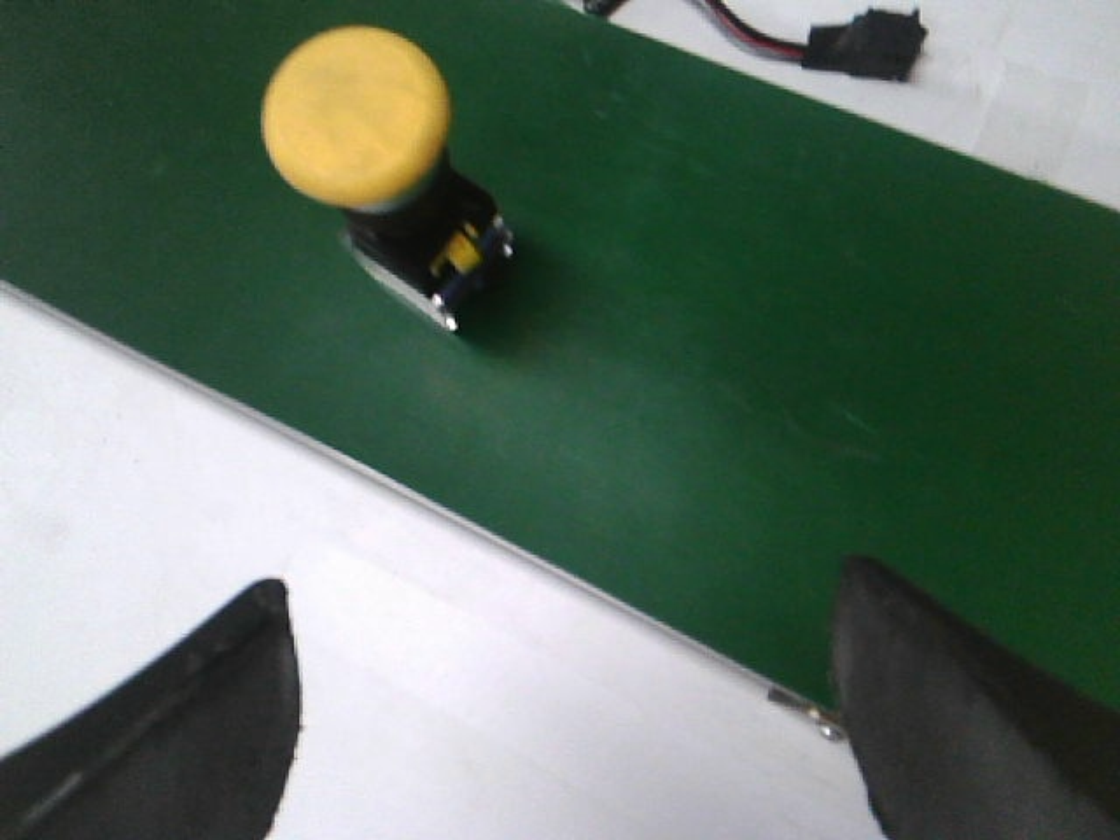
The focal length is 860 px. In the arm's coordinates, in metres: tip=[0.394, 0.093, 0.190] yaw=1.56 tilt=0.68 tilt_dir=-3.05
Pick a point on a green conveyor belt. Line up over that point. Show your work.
Green conveyor belt: pixel (791, 336)
Going straight down, the gripper lands at: (622, 665)
Gap right in the picture ~ 0.051 m
Gap up in the picture ~ 0.082 m
Picture right, in the arm's axes = (cos(yaw), sin(yaw)) = (cos(1.56), sin(1.56)) = (0.011, 1.000)
Picture up, in the arm's axes = (-sin(yaw), cos(yaw)) = (-1.000, 0.011)
Move = gap right * picture right + gap up * picture up = 0.051 * (0.011, 1.000) + 0.082 * (-1.000, 0.011) = (-0.081, 0.052) m
Target = tip + move = (0.394, 0.093) + (-0.081, 0.052) = (0.313, 0.145) m
Length of the move = sqrt((-0.081)**2 + 0.052**2) = 0.096 m
Lined up already (within 0.02 m)? 0.096 >= 0.02, so no
